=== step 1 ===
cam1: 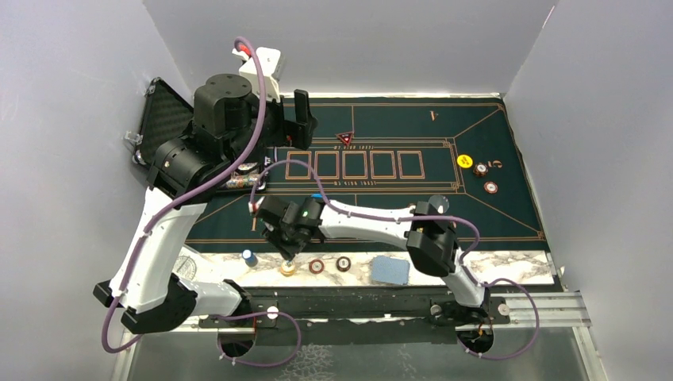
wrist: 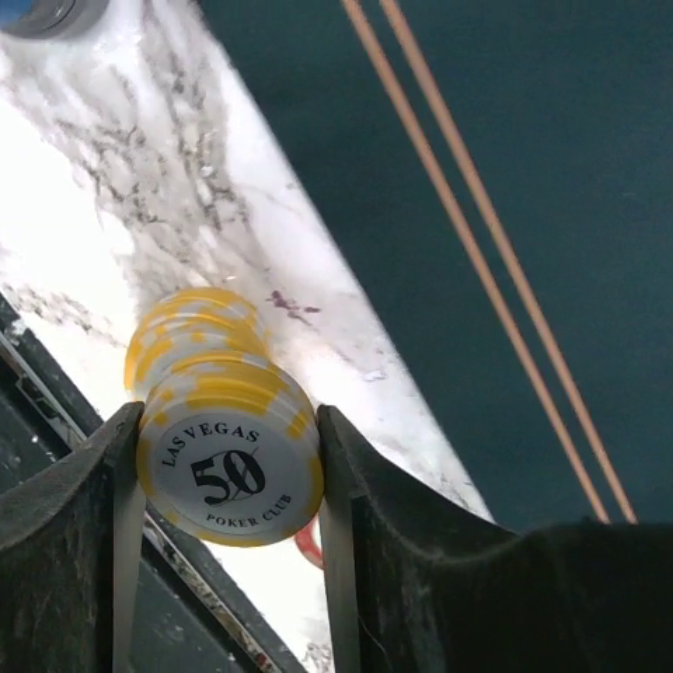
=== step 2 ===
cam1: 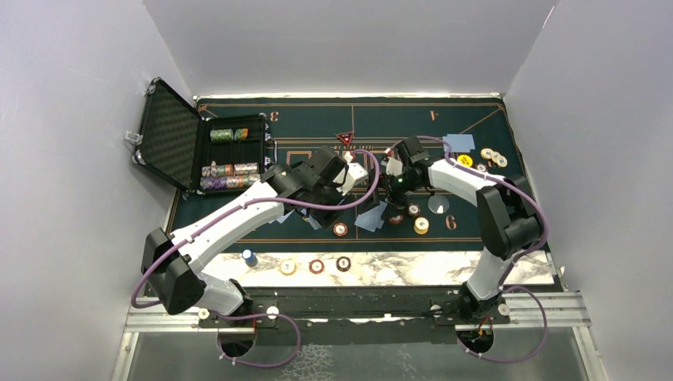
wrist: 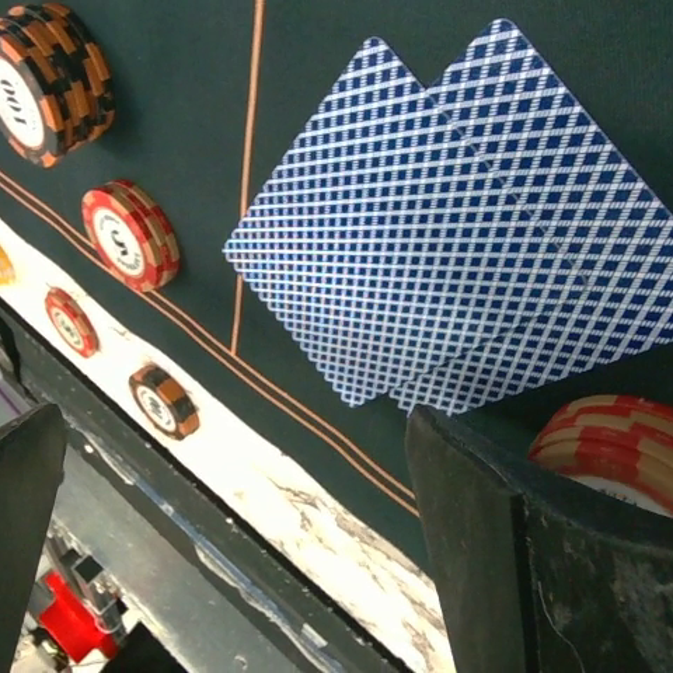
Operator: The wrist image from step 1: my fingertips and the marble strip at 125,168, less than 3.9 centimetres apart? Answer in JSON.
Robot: {"answer": false}
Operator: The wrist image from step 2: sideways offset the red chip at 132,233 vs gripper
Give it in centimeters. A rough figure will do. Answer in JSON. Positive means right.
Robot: {"right_cm": -4}
